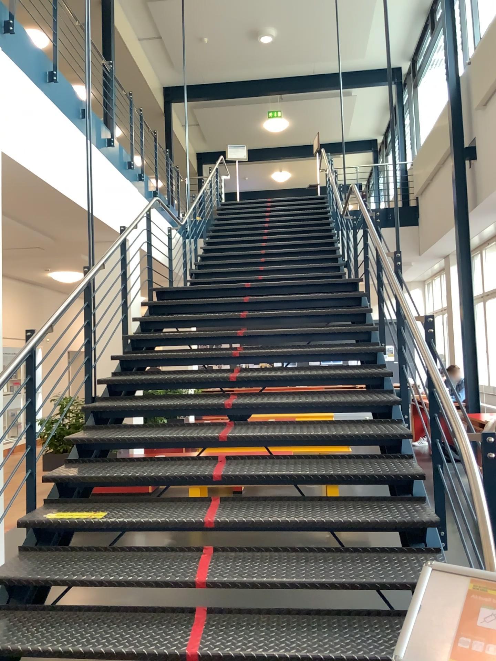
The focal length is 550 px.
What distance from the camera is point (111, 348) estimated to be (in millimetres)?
4617

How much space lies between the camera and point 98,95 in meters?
4.62

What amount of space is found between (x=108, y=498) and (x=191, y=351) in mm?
1760

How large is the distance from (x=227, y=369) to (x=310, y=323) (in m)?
0.98

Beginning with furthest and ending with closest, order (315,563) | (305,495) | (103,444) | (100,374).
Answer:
(100,374)
(103,444)
(305,495)
(315,563)

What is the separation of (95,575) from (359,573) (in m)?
1.21

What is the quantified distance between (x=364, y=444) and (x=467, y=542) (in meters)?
1.05

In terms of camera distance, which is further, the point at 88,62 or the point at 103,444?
the point at 88,62

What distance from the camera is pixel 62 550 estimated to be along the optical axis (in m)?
2.82

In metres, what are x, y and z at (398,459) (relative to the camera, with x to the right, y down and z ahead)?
(0.87, 0.78, 3.15)

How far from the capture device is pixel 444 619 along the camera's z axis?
137 centimetres

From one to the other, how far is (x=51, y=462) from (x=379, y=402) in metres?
2.17

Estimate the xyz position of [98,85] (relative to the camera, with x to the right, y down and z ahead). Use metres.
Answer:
(-1.24, -1.99, 4.59)

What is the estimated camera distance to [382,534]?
2.70m

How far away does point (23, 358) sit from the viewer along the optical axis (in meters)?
3.12

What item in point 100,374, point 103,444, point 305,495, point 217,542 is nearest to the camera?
point 217,542

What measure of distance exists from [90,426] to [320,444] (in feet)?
5.03

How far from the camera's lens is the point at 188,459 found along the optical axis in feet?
11.0

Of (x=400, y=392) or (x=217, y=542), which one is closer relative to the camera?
(x=217, y=542)

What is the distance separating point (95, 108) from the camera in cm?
463

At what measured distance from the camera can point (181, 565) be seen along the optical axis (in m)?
2.59

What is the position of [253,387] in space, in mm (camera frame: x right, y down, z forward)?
(46, 472, 4059)
